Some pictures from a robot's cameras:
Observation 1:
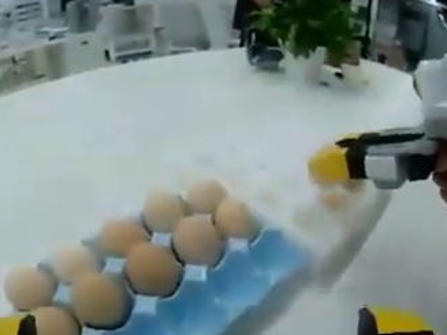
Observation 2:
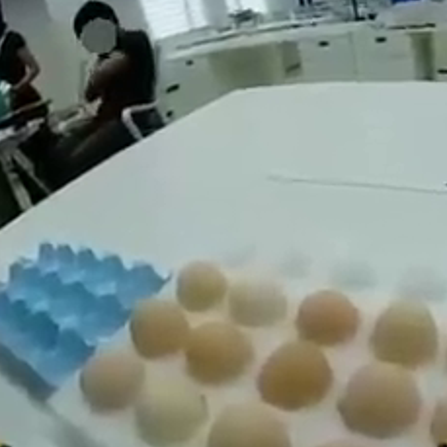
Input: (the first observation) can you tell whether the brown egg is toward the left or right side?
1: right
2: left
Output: 2: left
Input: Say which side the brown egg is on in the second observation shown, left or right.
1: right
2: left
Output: 1: right
